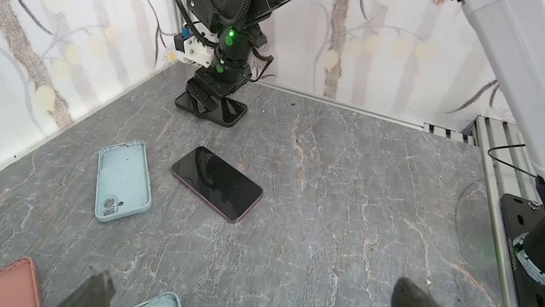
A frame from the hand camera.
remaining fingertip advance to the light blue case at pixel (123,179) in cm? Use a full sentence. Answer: The gripper's remaining advance to be level with the light blue case at pixel (123,179) is 30.6 cm.
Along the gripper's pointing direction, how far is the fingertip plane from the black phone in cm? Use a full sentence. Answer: The black phone lies ahead of the gripper tips, along the gripper axis, by 27.4 cm.
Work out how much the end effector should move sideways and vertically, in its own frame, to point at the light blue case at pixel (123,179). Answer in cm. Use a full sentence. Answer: The sideways and vertical offset from the gripper's axis to the light blue case at pixel (123,179) is 19.6 cm to the left and 18.4 cm down.
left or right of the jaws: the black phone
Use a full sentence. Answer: For alignment with the black phone, the direction of travel is left.
